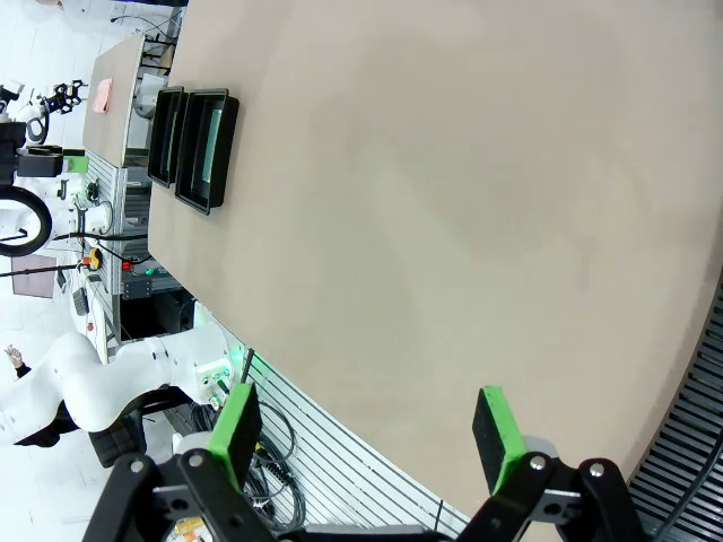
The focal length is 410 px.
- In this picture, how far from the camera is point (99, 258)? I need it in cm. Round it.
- 170 centimetres.
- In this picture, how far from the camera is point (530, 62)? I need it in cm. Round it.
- 28 centimetres.
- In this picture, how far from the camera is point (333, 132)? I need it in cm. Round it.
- 43 centimetres.
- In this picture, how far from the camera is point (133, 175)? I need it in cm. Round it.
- 159 centimetres.
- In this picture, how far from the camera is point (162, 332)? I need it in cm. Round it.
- 265 centimetres.
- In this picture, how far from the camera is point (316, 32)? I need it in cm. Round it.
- 43 centimetres.
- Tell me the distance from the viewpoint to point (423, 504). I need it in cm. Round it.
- 56 centimetres.
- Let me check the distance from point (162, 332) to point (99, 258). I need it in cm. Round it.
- 108 centimetres.
